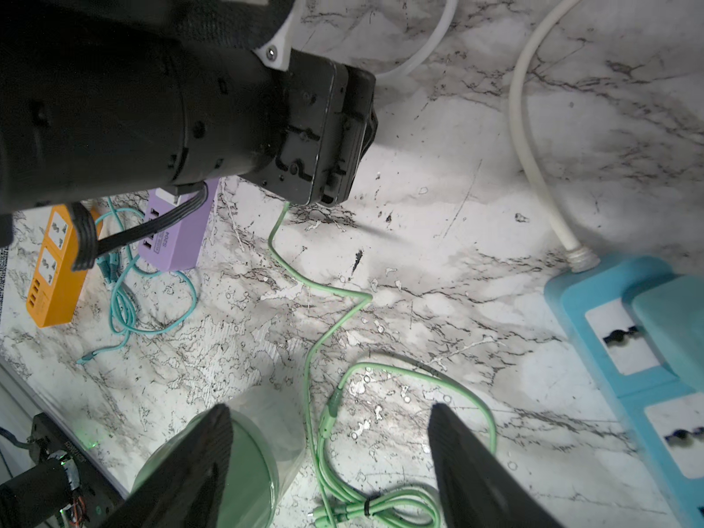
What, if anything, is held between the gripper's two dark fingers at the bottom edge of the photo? Nothing
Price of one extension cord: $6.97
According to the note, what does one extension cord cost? $6.97
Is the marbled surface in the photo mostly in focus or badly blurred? Mostly in focus
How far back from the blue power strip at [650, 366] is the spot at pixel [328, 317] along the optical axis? 9.1cm.
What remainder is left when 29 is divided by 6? Dividing 29 by 6 leaves a remainder of 5.
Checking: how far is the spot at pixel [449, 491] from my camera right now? 8.7cm.
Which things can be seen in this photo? Power strips, several cables, a green and clear cylindrical object, and black robot parts on a marbled surface.
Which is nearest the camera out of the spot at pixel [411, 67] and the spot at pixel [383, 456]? The spot at pixel [411, 67].
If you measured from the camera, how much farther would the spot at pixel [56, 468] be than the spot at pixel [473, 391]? 14.9cm.
